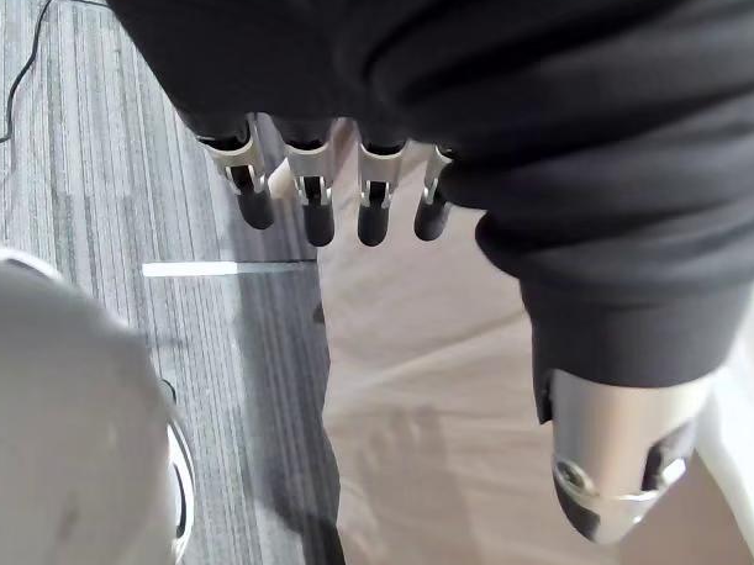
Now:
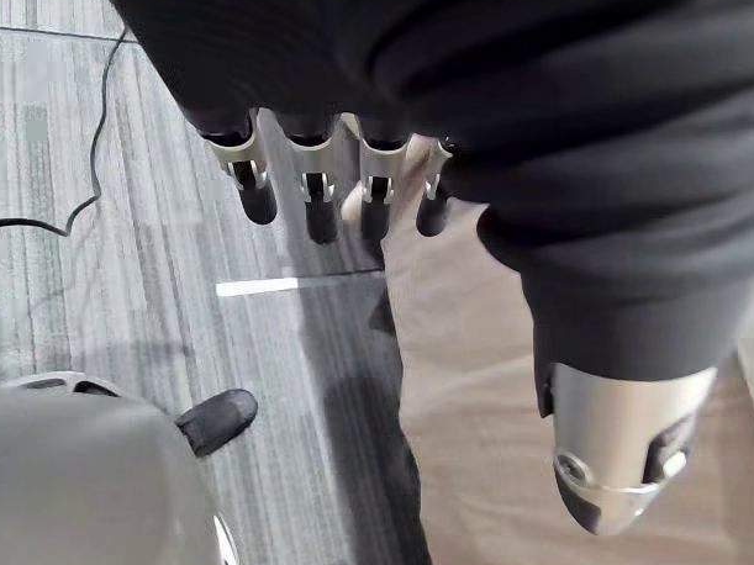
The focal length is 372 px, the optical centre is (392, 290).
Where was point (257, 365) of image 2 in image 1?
[181, 354]
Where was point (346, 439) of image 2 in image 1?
[275, 437]
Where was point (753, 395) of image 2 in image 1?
hidden
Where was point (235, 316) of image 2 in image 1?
[160, 299]
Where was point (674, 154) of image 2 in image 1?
on the gripper
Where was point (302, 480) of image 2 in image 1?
[223, 479]
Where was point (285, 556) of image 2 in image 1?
[196, 561]
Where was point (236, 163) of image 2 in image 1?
on the gripper
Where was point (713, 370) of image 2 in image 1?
on the gripper
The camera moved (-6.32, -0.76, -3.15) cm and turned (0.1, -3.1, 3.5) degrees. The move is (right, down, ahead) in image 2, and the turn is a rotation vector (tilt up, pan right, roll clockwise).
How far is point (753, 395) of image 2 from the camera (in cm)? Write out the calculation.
In image 1: hidden, so can't triangulate
Depth by eye ≈ 22.6 cm
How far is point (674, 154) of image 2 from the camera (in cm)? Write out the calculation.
In image 1: it moves with the camera, so can't triangulate
Depth by eye ≈ 4.5 cm
